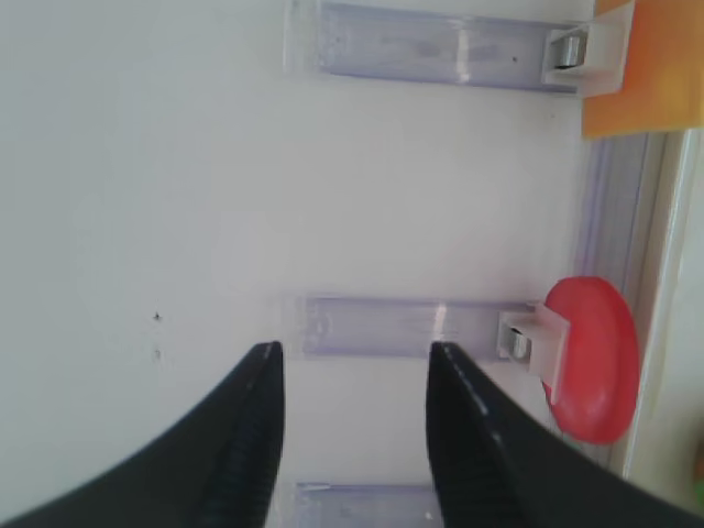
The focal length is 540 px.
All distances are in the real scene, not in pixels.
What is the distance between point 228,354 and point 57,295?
9.3 cm

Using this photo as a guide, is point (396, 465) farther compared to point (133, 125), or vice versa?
point (396, 465)

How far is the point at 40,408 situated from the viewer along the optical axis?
11.53 inches

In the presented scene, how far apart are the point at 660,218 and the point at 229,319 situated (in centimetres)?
24.6

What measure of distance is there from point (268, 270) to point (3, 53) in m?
0.166

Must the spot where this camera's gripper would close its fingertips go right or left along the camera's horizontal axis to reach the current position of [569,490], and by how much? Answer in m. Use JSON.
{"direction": "right", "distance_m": 0.025}

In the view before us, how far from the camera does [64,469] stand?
11.79 inches

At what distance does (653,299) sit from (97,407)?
1.028 ft

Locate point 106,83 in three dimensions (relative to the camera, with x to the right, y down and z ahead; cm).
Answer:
(-12.3, -7.8, 27.0)

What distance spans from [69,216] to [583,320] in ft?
0.847

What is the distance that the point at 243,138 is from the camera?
28.0 centimetres

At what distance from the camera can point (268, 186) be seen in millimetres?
285

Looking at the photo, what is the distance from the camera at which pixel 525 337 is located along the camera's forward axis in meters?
0.274

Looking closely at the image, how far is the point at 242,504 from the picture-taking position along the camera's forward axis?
83 mm

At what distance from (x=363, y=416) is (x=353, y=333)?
5.0 cm

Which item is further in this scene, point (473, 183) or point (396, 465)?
point (396, 465)

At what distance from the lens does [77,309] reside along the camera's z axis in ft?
0.939

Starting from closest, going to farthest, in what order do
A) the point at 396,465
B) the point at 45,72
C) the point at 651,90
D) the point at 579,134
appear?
1. the point at 651,90
2. the point at 45,72
3. the point at 579,134
4. the point at 396,465

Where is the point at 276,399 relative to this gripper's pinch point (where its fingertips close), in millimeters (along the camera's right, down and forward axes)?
(-16, 4, -14)

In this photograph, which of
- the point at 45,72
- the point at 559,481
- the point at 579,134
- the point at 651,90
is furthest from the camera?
the point at 579,134

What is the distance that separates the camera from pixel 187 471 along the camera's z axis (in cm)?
7.0

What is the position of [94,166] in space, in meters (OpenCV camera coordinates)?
(-0.132, -0.038, 0.276)

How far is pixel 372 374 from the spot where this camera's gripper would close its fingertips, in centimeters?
19.3

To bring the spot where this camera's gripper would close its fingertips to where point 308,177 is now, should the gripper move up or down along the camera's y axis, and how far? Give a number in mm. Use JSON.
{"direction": "up", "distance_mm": 62}

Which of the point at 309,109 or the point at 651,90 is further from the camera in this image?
the point at 309,109

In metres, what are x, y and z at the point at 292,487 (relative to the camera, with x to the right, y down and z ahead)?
(-0.035, 0.143, 0.314)

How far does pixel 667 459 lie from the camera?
1.096 feet
